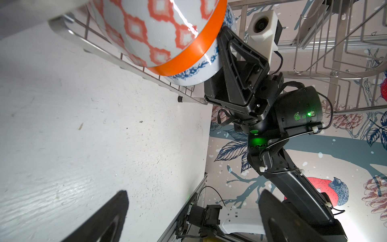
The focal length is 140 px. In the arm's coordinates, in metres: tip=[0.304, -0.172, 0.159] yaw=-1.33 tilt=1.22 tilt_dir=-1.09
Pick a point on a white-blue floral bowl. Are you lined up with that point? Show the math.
White-blue floral bowl: at (199, 71)
Going straight down, the gripper lands at: (59, 157)
Error right in the image ~ 0.064 m
Error up in the image ~ 0.082 m
Image right, in the arm's axes = (cos(yaw), sin(yaw)) = (cos(-1.33), sin(-1.33)) = (0.238, -0.971)
Image up, in the arm's axes = (-sin(yaw), cos(yaw)) = (0.971, 0.238)
Move = error right * image right + error up * image up = 0.064 * (0.238, -0.971) + 0.082 * (0.971, 0.238) = (0.095, -0.043) m
Goal = tip + move = (0.304, -0.172) + (0.095, -0.043) = (0.399, -0.215) m
Length of the move = sqrt(0.095**2 + (-0.043)**2) = 0.104 m
Lined up (within 0.02 m)? 0.104 >= 0.02, so no
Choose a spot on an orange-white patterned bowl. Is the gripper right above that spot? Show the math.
Orange-white patterned bowl: at (159, 31)
Going straight down, the gripper lands at: (59, 157)
Error right in the image ~ 0.009 m
Error up in the image ~ 0.101 m
Image right, in the arm's axes = (cos(yaw), sin(yaw)) = (cos(-1.33), sin(-1.33)) = (0.238, -0.971)
Image up, in the arm's axes = (-sin(yaw), cos(yaw)) = (0.971, 0.238)
Move = error right * image right + error up * image up = 0.009 * (0.238, -0.971) + 0.101 * (0.971, 0.238) = (0.100, 0.015) m
Goal = tip + move = (0.304, -0.172) + (0.100, 0.015) = (0.404, -0.157) m
Length of the move = sqrt(0.100**2 + 0.015**2) = 0.101 m
Lined up (within 0.02 m)? 0.101 >= 0.02, so no
